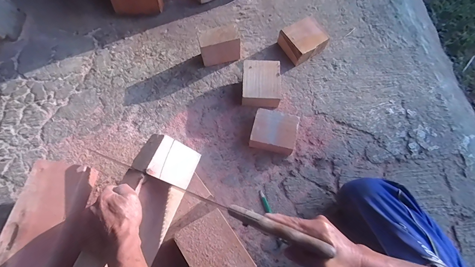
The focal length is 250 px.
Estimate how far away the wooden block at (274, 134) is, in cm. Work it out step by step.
Edges: (252, 127), (296, 137)
Real size ≈ 12.5 cm
Size in the image = √((296 - 252)² + (137 - 127)²) = 45 px
Distance = focal length × real size / size in the image = 250 × 12.5 / 45 = 69.4 cm
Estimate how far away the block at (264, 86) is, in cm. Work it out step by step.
Edges: (262, 60), (262, 107)
Real size ≈ 13.8 cm
Size in the image = 107 - 60 = 47 px
Distance = focal length × real size / size in the image = 250 × 13.8 / 47 = 73.4 cm
